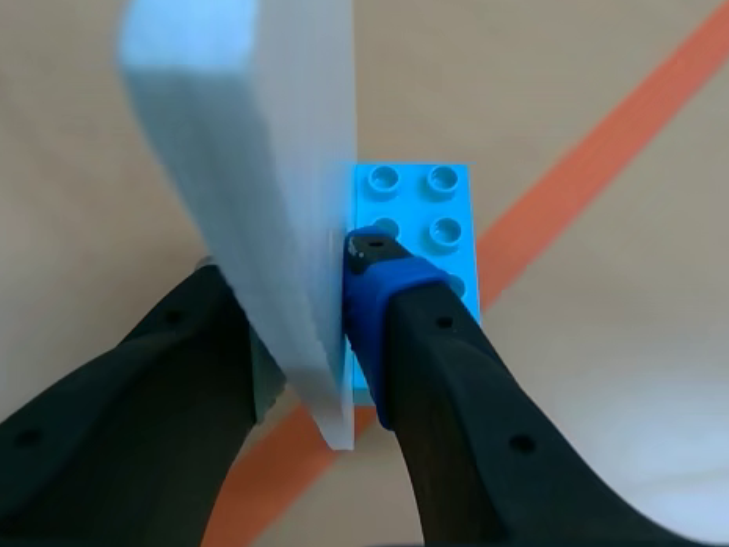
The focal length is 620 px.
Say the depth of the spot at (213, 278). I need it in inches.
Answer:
4.2 inches
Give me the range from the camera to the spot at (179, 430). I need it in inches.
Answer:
3.5 inches
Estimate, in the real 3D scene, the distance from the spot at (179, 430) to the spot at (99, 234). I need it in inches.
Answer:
6.5 inches
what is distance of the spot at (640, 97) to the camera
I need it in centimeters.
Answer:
25.5 centimeters
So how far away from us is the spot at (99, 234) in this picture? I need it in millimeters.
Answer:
232 millimeters
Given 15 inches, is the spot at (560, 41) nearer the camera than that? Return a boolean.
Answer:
True
